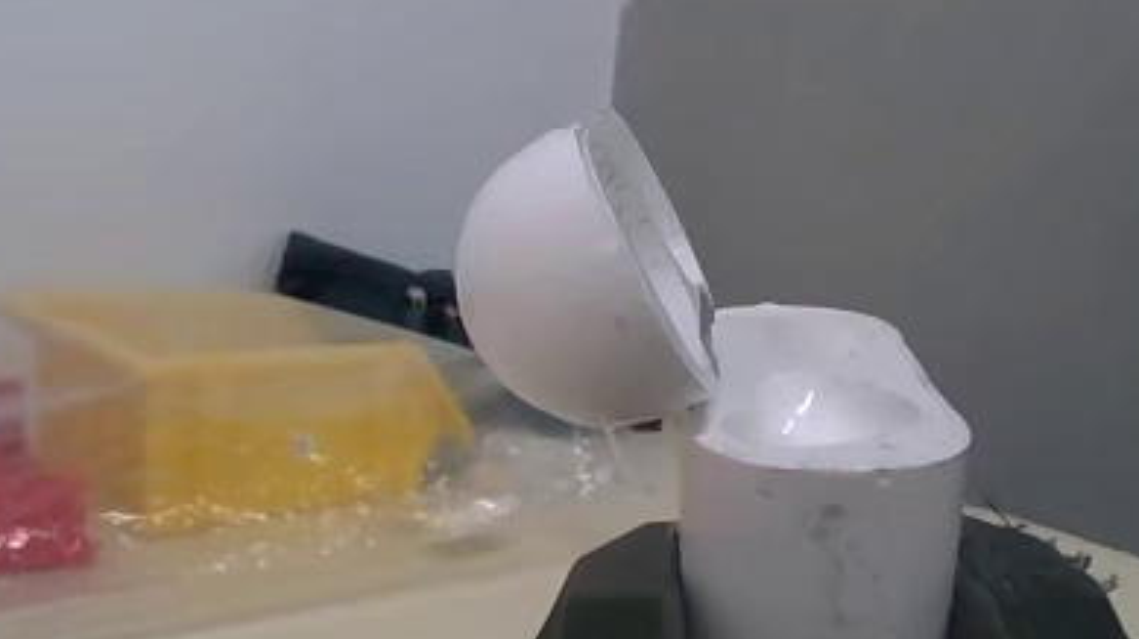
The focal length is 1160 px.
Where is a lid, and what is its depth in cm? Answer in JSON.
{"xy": [587, 312], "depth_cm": 7.7}
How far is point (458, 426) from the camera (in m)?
0.56
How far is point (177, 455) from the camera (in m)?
0.45
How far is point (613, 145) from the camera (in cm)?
8.4
